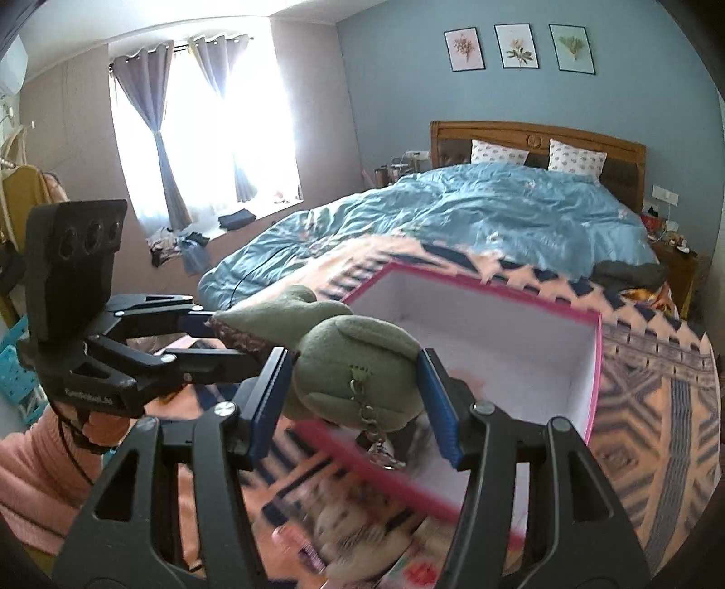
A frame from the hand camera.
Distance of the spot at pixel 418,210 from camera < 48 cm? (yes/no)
no

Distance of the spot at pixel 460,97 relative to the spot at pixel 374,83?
867 mm

